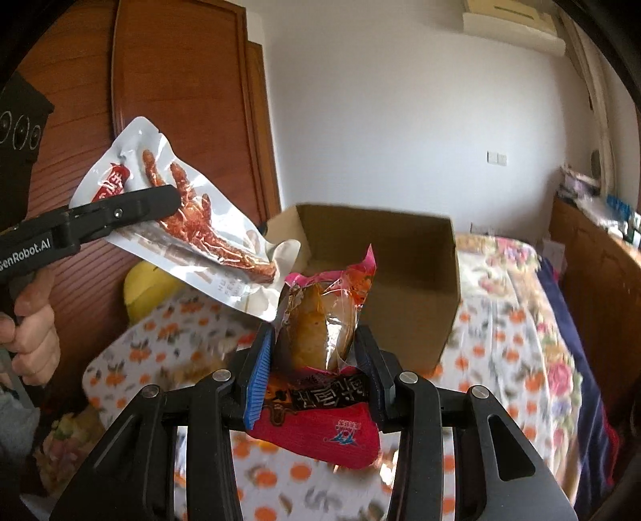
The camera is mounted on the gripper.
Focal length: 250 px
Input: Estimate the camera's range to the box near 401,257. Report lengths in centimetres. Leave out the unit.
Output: 44.2
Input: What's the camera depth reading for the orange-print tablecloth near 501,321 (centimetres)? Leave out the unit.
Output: 30.6
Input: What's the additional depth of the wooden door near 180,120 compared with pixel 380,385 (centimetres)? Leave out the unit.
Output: 66.6
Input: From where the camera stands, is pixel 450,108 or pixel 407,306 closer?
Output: pixel 407,306
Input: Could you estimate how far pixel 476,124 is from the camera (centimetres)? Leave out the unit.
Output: 133.2
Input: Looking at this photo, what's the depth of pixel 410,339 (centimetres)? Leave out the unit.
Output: 24.2
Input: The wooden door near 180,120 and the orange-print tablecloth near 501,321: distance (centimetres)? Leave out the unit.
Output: 113.6
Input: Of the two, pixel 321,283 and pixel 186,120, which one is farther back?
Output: pixel 186,120
